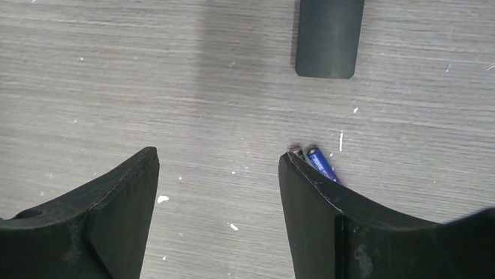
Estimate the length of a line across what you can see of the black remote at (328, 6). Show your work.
True size ≈ 3.9 cm
Edges: (299, 4), (363, 10)
Size in pixels = √((363 − 299)² + (10 − 4)²) = 64 px
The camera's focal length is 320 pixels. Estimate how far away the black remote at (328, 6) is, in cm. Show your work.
Distance from the camera = focal length × true size / size in pixels = 320 × 3.9 / 64 = 19.5 cm
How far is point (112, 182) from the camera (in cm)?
10.0
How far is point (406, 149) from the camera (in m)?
0.23
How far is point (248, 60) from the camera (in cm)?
23.0
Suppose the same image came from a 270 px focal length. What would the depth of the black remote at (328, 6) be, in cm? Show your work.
Distance from the camera = focal length × true size / size in pixels = 270 × 3.9 / 64 = 16.5 cm
